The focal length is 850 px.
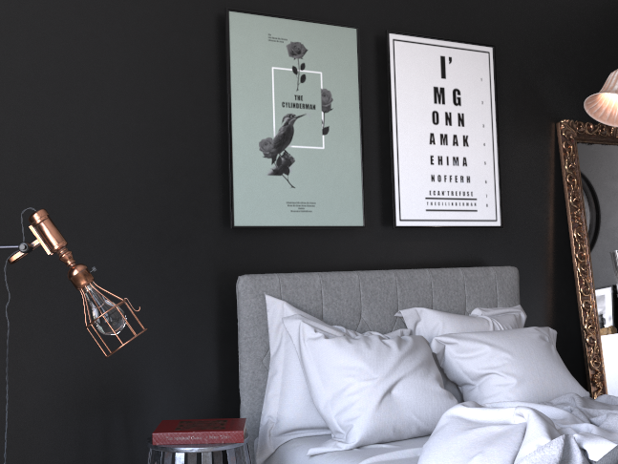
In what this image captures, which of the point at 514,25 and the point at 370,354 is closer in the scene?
the point at 370,354

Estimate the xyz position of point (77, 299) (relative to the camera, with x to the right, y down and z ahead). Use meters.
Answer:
(-1.01, 0.30, 3.68)

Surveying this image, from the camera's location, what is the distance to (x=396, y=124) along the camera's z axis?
4.60m

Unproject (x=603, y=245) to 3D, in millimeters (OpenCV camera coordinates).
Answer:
(1820, 84, 5346)

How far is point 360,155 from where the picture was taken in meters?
4.46

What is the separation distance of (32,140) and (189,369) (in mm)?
1263

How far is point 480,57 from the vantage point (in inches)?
195

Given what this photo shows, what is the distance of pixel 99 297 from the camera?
2920 millimetres

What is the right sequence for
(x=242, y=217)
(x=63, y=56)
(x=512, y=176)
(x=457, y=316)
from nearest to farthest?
1. (x=63, y=56)
2. (x=242, y=217)
3. (x=457, y=316)
4. (x=512, y=176)

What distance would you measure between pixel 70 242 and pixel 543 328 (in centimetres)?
241

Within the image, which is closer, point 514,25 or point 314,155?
point 314,155

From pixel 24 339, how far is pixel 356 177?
6.10 feet

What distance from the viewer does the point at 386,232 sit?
4.58 metres

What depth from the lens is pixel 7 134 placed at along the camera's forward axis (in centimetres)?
355

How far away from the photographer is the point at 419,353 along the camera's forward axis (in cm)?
387

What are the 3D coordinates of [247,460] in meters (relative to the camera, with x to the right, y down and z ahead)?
(-0.24, 0.88, 3.28)

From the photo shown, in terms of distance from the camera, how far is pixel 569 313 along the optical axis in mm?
5289

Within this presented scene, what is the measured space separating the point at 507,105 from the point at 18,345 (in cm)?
313

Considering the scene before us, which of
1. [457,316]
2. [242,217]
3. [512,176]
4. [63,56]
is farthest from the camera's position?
[512,176]

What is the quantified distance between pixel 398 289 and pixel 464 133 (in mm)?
1058

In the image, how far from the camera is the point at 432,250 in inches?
187

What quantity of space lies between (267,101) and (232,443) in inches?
68.6
